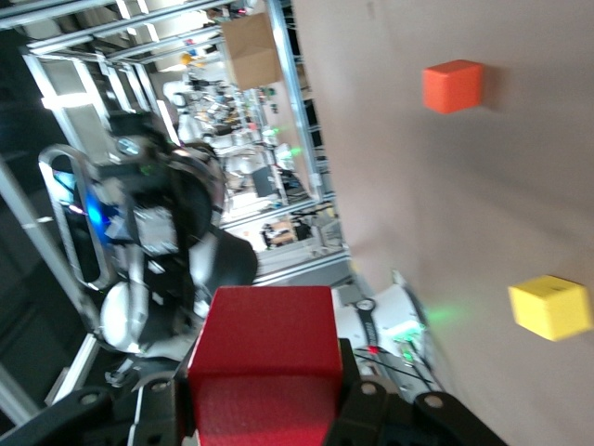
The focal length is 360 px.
Does the right side of the frame lie nearer to the orange cube @ (452,84) than the left side does?
yes

Hit the orange cube @ (452,84) from its right side, as seen in the image: would it move toward the picture's middle?
yes

Measuring in pixels up from the bottom edge of the photo, is the orange cube @ (452,84) at a lesser height than the red block @ (264,373)?
no

